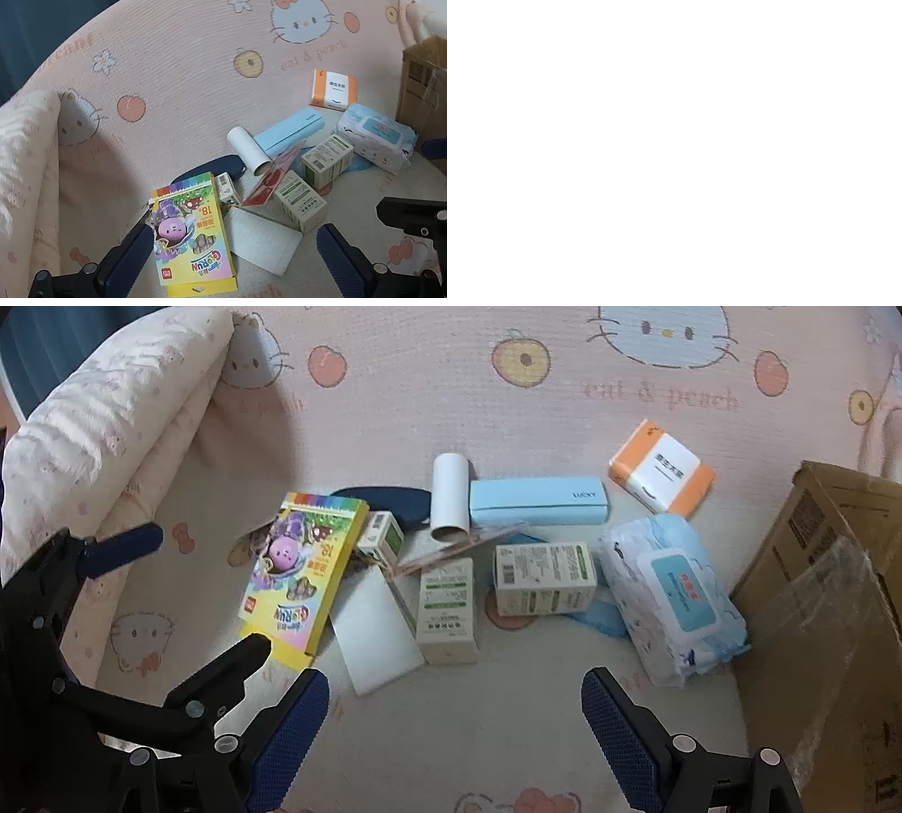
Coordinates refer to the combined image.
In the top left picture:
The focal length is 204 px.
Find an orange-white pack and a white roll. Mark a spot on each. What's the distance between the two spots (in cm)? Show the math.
Orange-white pack: pixel (334, 90), depth ≈ 37.8 cm
White roll: pixel (249, 151), depth ≈ 35.7 cm
Offset in the image plane ≈ 22.9 cm
Depth offset = 37.8 - 35.7 = 2.1 cm
Distance = √(offset in the image plane² + depth offset²) = √(22.9² + 2.1²) = 23.0 cm
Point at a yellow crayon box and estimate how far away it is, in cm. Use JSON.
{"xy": [193, 235], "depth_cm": 27.9}
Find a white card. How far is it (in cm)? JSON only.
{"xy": [264, 243], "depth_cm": 27.9}
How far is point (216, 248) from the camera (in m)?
0.265
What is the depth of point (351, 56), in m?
0.408
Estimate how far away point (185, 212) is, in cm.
29.5
